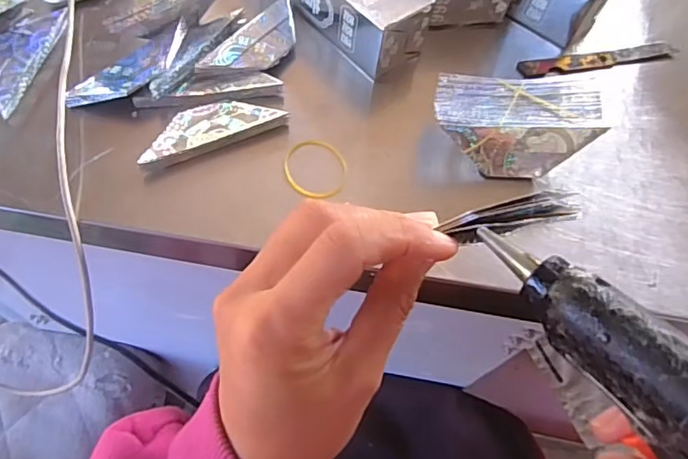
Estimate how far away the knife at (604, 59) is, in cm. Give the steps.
Opposite edges: (517, 71), (672, 52)
True size across the line of sight ≈ 10.1 cm
Size in the image = √((672 − 517)² + (71 − 52)²) = 156 px
Focal length ≈ 540 px
Distance = focal length × true size / size in the image = 540 × 10.1 / 156 = 35.0 cm
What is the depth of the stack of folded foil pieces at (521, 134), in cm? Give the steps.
Opposite edges: (436, 121), (609, 125)
True size across the line of sight ≈ 9.6 cm
Size in the image = √((609 − 436)² + (125 − 121)²) = 173 px
Distance = focal length × true size / size in the image = 540 × 9.6 / 173 = 30.0 cm
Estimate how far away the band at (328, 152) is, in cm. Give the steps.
Opposite edges: (282, 169), (347, 169)
True size across the line of sight ≈ 3.7 cm
Size in the image = 347 − 282 = 65 px
Distance = focal length × true size / size in the image = 540 × 3.7 / 65 = 30.7 cm
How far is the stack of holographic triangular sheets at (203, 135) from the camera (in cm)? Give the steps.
Opposite edges: (137, 163), (287, 112)
True size across the line of sight ≈ 9.3 cm
Size in the image = √((287 − 137)² + (163 − 112)²) = 158 px
Distance = focal length × true size / size in the image = 540 × 9.3 / 158 = 31.8 cm
